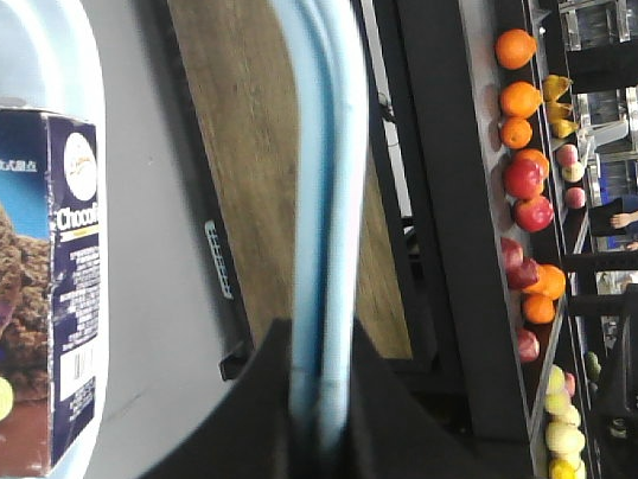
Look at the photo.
How much distance separates the camera from the spot at [320, 159]? Answer in a sentence.

In this image, the depth of the spot at [320, 159] is roughly 0.086 meters.

How far does the spot at [81, 26] sit from the spot at [473, 192]? Answer in a sentence.

The Euclidean distance from the spot at [473, 192] to the spot at [81, 26] measures 0.862 meters.

How far do you reckon the spot at [320, 159] is from the spot at [365, 382]? Answer in a sentence.

A straight line from the spot at [320, 159] to the spot at [365, 382] would be 0.035 meters long.

Say the depth of the spot at [246, 262]. Answer in a sentence.

Looking through the camera, the spot at [246, 262] is about 1.378 meters away.

